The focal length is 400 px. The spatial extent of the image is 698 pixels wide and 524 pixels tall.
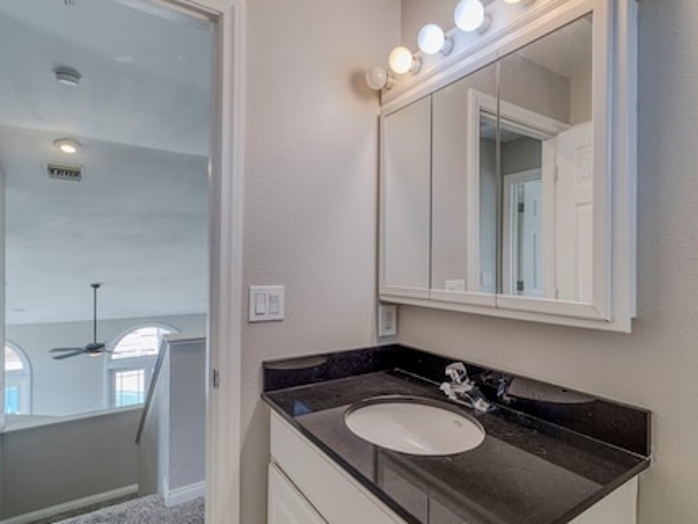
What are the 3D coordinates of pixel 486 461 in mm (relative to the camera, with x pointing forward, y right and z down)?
(815, 301, 428)

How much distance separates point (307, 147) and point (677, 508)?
1.38 metres

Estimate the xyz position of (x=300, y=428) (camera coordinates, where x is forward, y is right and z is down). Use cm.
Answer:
(103, -11, 42)

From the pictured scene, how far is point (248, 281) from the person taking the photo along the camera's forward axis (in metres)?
1.29

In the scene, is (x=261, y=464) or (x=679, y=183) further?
(x=261, y=464)

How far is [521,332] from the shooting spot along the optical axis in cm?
108

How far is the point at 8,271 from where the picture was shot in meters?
5.39

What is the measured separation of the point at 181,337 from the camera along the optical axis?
2435 mm

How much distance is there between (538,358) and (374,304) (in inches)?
25.8

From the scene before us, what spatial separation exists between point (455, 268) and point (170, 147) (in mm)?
2891

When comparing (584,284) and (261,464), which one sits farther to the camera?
(261,464)

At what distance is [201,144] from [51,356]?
5.75 metres

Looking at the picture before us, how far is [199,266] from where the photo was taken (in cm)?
580

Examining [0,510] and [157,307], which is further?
[157,307]

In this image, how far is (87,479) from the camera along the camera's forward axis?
13.1 ft

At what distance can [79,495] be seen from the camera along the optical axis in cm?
398

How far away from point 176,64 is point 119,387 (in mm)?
7687

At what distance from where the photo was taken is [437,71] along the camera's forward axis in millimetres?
1258

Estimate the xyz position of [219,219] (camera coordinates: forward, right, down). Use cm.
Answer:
(126, -38, -13)

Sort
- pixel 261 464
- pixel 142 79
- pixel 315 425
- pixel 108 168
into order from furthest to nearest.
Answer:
1. pixel 108 168
2. pixel 142 79
3. pixel 261 464
4. pixel 315 425

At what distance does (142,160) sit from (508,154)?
3.30 metres

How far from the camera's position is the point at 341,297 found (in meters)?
1.45

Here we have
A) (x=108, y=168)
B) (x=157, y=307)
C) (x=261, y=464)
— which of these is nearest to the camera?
(x=261, y=464)
